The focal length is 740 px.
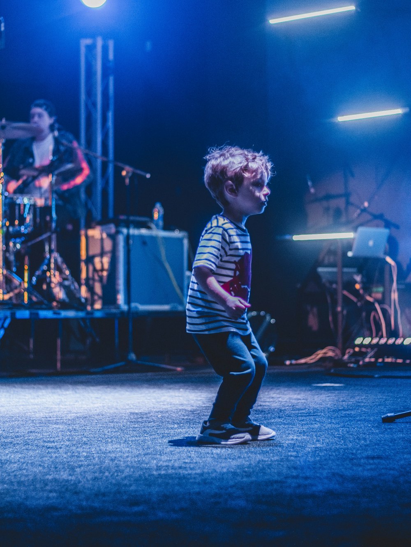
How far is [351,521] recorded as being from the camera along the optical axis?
1.52 meters

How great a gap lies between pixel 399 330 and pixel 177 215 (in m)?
3.03

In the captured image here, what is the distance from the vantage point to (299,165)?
860cm

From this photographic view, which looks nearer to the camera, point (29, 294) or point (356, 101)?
point (29, 294)

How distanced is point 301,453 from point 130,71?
7.44m

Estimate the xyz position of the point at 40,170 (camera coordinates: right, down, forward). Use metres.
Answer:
(-1.49, -0.93, 6.62)

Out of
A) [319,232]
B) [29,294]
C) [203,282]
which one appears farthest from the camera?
[319,232]

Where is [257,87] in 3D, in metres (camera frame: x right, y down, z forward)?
(0.59, -2.10, 8.30)

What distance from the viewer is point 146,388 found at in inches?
183

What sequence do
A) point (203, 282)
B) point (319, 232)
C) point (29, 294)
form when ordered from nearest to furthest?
point (203, 282)
point (29, 294)
point (319, 232)

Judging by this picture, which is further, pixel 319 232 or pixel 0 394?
pixel 319 232

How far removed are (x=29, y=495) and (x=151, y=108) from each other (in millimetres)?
7632

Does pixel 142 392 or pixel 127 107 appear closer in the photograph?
pixel 142 392

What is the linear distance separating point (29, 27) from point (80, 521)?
8028 millimetres

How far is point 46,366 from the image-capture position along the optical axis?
7055 mm

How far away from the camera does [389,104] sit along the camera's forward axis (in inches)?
326

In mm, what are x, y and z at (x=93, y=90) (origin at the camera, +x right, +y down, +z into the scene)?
(-1268, -2073, 8312)

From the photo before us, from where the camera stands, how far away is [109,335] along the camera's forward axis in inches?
313

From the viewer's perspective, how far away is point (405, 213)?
823 centimetres

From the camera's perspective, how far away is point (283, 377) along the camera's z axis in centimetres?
541

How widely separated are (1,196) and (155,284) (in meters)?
1.93

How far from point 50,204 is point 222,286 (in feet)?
13.9

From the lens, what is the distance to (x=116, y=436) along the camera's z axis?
2.73 metres
